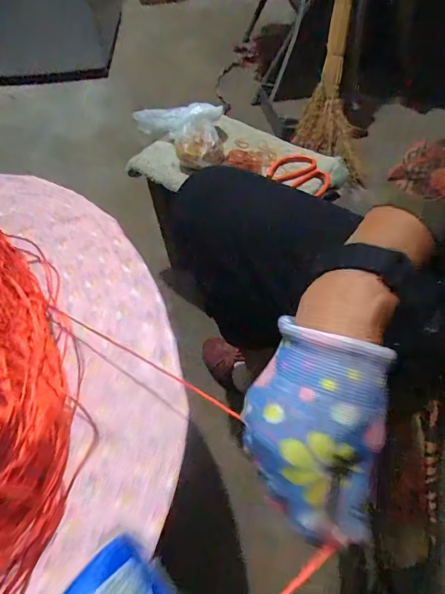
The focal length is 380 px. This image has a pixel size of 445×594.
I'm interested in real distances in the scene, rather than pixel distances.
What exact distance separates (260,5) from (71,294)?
1.48m

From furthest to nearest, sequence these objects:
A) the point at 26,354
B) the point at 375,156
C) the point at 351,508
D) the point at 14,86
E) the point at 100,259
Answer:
the point at 14,86 → the point at 375,156 → the point at 100,259 → the point at 26,354 → the point at 351,508

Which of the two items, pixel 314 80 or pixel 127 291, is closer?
pixel 127 291

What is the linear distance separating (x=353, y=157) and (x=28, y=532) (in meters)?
1.12

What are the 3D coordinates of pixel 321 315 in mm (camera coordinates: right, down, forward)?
(63, 12, 242)

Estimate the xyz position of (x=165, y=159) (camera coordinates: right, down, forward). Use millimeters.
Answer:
(-103, -251, 696)

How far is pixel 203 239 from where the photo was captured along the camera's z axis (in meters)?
0.52

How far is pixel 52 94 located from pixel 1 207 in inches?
43.86

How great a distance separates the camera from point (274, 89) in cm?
120.6

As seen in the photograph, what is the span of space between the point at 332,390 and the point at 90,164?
158.6cm

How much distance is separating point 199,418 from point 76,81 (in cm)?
132.9

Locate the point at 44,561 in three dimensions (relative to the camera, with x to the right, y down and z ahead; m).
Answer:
(-0.154, 0.227, 0.329)

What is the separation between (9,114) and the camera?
1369mm

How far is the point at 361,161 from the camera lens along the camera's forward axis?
1.11m

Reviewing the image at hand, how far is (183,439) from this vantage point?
0.36 meters

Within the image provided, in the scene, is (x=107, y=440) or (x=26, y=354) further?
(x=26, y=354)

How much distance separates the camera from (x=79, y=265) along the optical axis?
0.49 m

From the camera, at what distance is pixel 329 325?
0.23 metres

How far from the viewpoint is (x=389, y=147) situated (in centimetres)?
111.4

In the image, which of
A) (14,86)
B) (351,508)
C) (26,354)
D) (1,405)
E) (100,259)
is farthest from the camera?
(14,86)

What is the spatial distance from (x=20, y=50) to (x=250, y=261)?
138.1 centimetres

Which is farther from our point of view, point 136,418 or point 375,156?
point 375,156

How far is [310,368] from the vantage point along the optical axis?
0.23 meters
